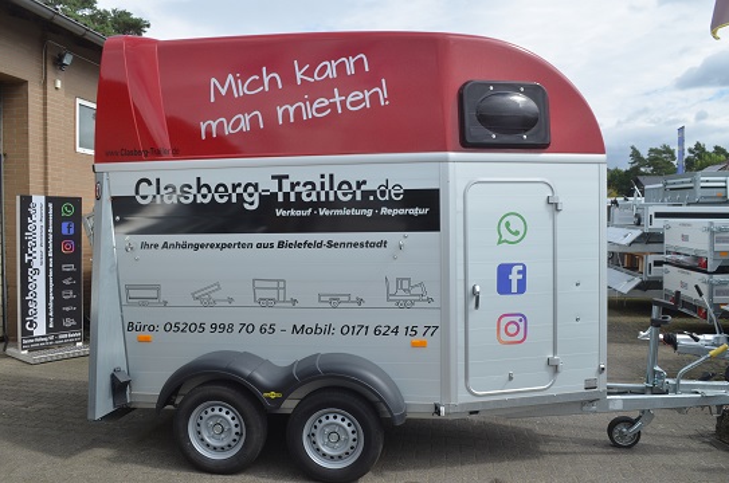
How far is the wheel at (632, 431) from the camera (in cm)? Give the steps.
Edges: (609, 421), (650, 421)
Real size: about 29.4 cm
Apparent size = 650 - 609 = 41 px
Focal length: about 610 px
Distance = focal length * real size / apparent size = 610 * 29.4 / 41 = 437.4 cm
